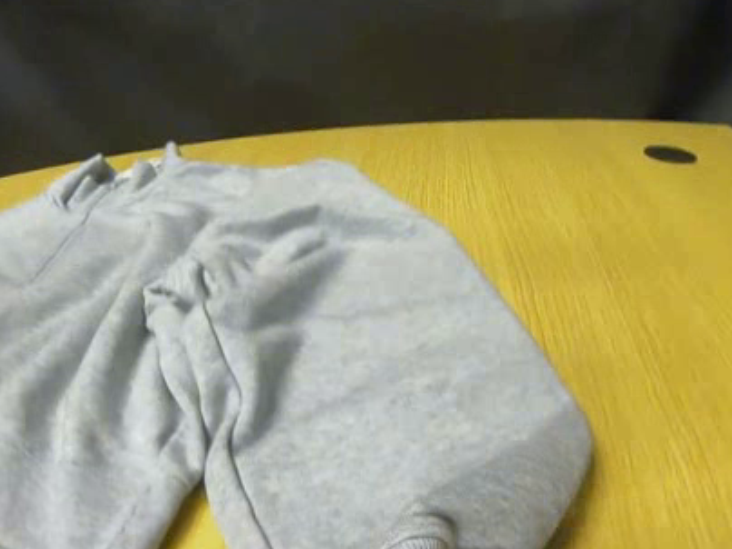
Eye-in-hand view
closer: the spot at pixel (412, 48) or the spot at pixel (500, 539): The spot at pixel (500, 539).
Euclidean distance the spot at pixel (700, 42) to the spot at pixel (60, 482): 28 in.
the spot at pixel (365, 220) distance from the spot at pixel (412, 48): 14 in.
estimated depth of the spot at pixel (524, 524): 6 in.
